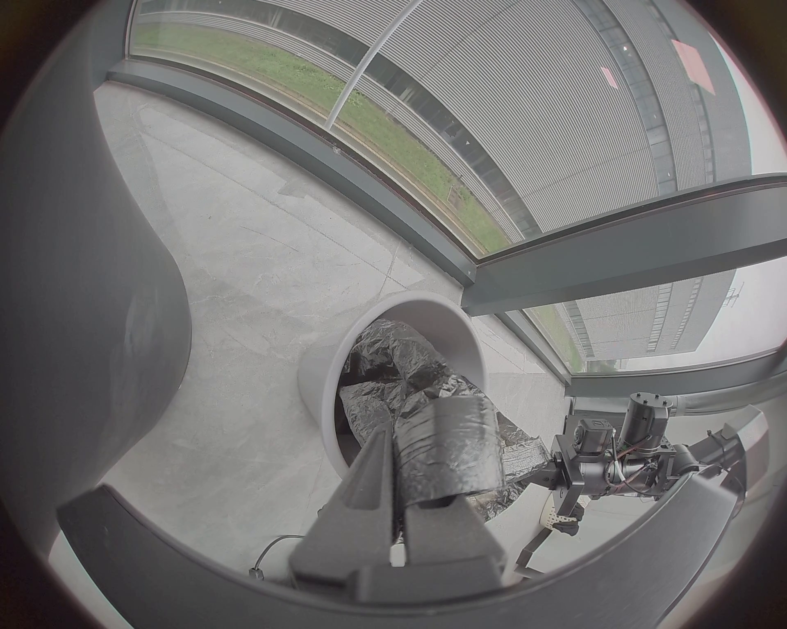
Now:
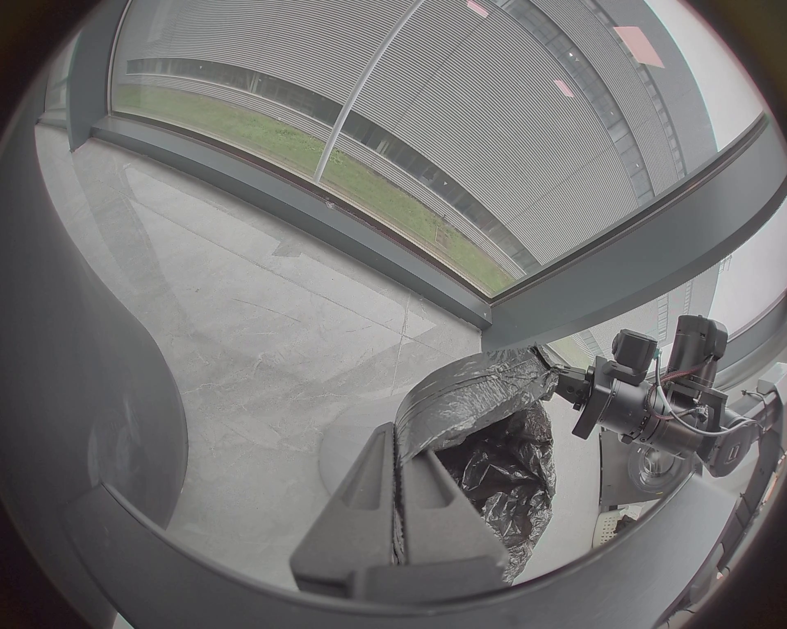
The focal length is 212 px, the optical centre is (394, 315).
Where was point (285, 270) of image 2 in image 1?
[289, 205]
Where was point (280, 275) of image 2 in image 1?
[284, 210]
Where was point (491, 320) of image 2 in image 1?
[475, 279]
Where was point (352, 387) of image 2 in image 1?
[335, 313]
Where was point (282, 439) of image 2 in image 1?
[271, 347]
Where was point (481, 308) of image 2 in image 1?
[467, 266]
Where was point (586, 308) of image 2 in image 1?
[561, 283]
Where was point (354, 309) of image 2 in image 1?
[346, 246]
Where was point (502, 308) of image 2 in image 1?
[488, 270]
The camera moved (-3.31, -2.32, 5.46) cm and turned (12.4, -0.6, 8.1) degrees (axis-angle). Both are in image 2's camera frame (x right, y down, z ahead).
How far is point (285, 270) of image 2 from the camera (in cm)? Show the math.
In image 1: (289, 205)
Lens distortion: too large to triangulate
Depth ≈ 34.8 cm
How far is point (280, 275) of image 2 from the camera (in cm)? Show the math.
In image 1: (284, 210)
Lens distortion: too large to triangulate
Depth ≈ 33.9 cm
